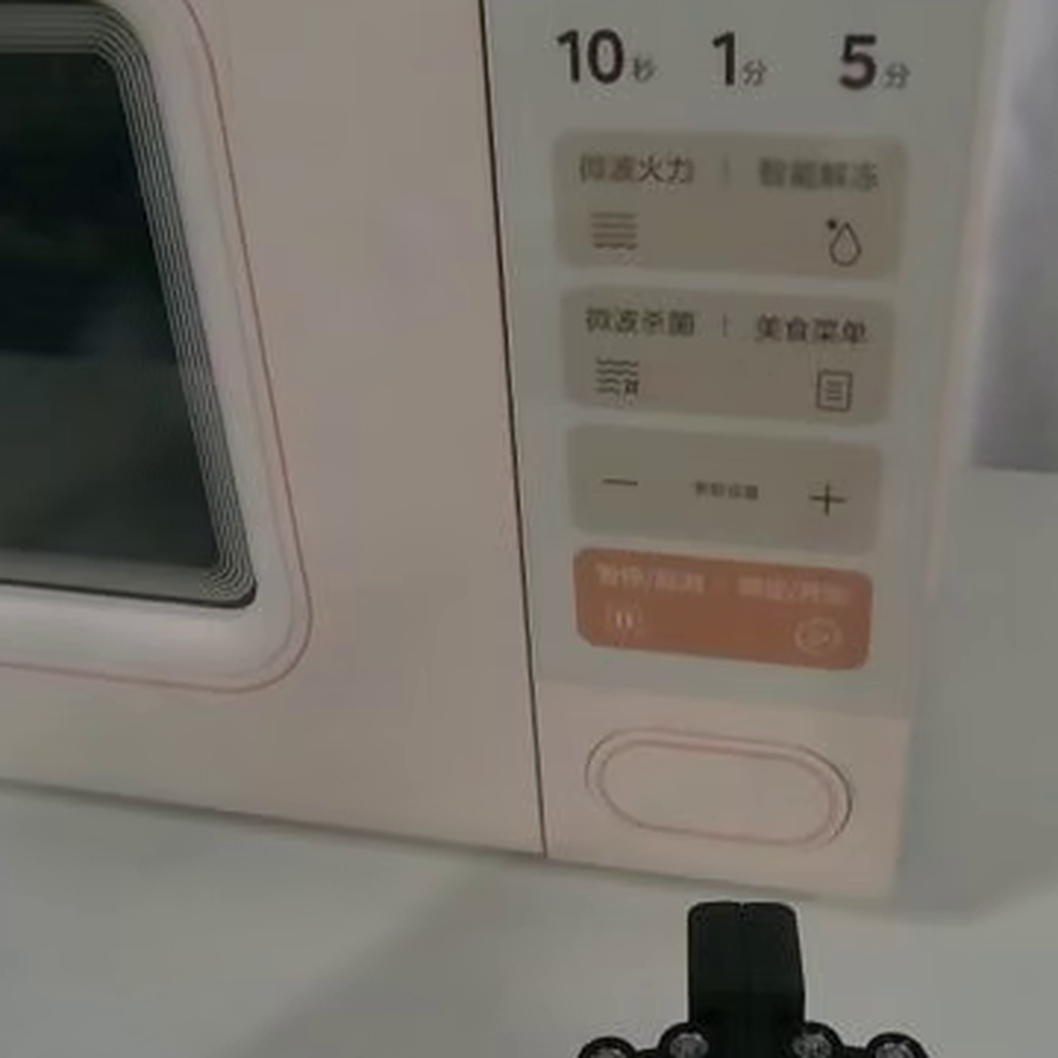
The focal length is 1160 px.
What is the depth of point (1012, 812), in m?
0.31
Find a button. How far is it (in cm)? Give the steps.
Pixel: (715, 794)
Edge pixels: (588, 770), (847, 805)
Size in the image = sqrt((847 - 588)**2 + (805 - 770)**2) = 261 px
Physical size ~ 5.7 cm
Depth = focal length * physical size / size in the image = 1160 * 5.7 / 261 = 25.3 cm
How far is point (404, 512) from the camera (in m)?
0.23
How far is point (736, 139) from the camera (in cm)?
18.6
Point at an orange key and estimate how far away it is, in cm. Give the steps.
Pixel: (721, 609)
Edge pixels: (574, 594), (872, 623)
Size in the image = sqrt((872 - 574)**2 + (623 - 594)**2) = 299 px
Physical size ~ 5.9 cm
Depth = focal length * physical size / size in the image = 1160 * 5.9 / 299 = 22.9 cm
